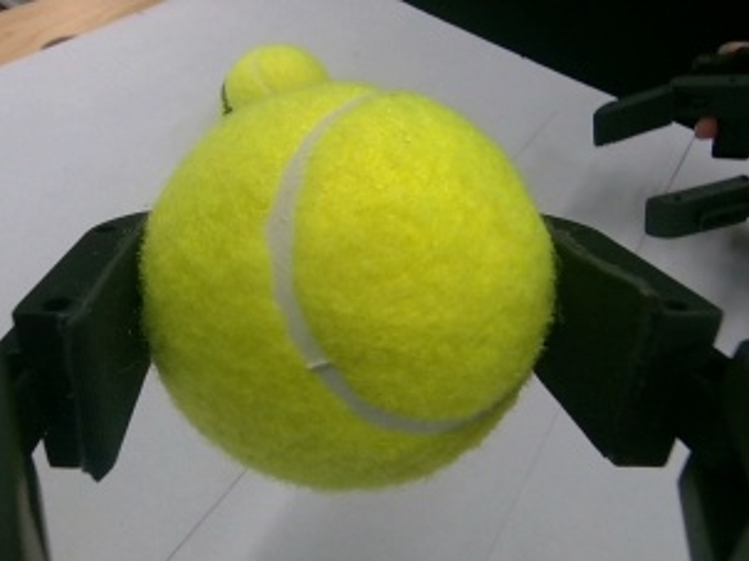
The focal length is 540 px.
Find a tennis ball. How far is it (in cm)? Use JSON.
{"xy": [278, 67], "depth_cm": 27.9}
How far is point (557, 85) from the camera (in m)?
0.436
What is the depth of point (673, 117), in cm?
29.6
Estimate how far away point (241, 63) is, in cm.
28.7
